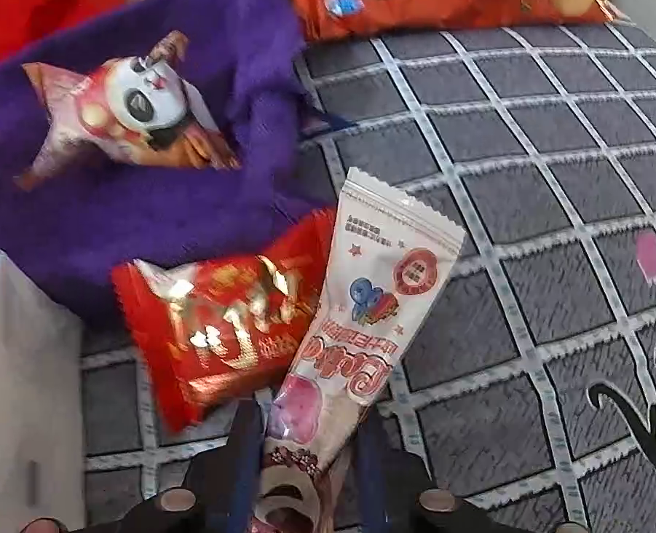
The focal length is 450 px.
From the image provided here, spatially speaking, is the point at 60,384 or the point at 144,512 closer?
the point at 144,512

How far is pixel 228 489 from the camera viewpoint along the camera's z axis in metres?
0.08

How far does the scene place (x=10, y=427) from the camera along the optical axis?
0.10 metres

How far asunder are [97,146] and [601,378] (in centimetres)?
20.5

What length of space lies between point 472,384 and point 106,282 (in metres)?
0.12

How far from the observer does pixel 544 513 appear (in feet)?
0.35

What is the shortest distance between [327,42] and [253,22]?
2.05 inches

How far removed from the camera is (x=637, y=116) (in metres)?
0.18

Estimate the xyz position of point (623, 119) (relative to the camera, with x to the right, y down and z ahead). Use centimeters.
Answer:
(15.1, -7.8, 18.4)

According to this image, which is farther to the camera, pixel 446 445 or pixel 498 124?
pixel 498 124

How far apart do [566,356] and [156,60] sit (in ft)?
0.61

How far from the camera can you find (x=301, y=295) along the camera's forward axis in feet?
0.40

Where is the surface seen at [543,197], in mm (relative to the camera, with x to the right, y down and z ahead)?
(85, -28, 161)

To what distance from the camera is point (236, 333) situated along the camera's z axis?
121 millimetres

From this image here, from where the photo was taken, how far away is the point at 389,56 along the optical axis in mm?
213

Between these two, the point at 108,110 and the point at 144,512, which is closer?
the point at 144,512

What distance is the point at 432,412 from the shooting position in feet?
0.41

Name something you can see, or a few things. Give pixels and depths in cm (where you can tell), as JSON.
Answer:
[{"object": "checked cover", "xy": [590, 170], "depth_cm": 16.7}, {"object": "red foil packet", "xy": [226, 323], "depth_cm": 12.1}, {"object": "long pink-and-white snack packet", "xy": [371, 301]}]
